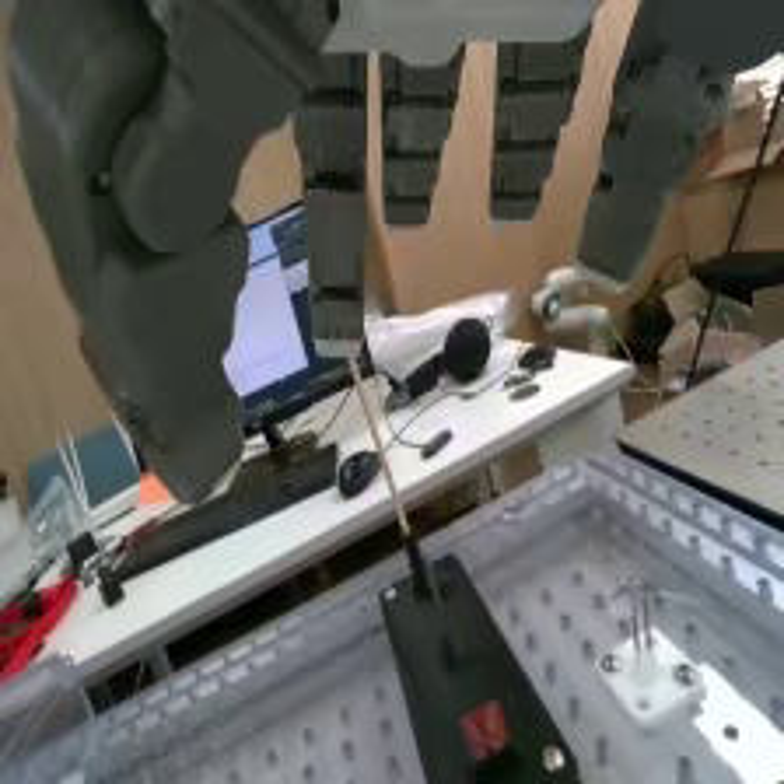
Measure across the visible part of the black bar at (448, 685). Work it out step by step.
True size: about 6.8 cm
Edge pixels: (407, 709), (510, 650)
Size in the image = sqrt((510 - 407)^2 + (709 - 650)^2) = 119 px
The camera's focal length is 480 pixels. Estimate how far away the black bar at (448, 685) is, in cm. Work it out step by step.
Distance from the camera = focal length * true size / size in the image = 480 * 6.8 / 119 = 27.4 cm
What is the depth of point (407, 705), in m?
0.292
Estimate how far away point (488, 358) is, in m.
1.070
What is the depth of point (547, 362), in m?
0.958
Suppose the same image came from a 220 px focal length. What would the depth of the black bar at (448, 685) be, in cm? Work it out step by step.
Distance from the camera = focal length * true size / size in the image = 220 * 6.8 / 119 = 12.6 cm
